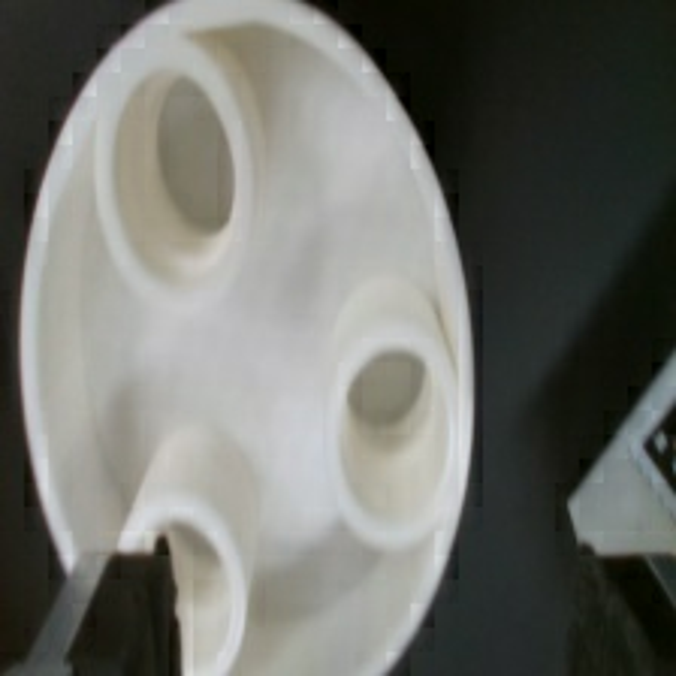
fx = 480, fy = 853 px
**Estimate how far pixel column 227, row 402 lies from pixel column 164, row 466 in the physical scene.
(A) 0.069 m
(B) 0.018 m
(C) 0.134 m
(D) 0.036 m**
B

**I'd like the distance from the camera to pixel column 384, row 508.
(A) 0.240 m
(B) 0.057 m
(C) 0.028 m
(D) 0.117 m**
D

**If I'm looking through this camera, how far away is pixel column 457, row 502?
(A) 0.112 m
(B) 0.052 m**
A

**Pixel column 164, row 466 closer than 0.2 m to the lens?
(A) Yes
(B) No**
A

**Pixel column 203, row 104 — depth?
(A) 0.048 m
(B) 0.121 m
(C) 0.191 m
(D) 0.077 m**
B

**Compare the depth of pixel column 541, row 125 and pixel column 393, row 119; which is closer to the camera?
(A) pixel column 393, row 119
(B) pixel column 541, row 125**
A

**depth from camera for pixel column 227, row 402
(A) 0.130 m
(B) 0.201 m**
A

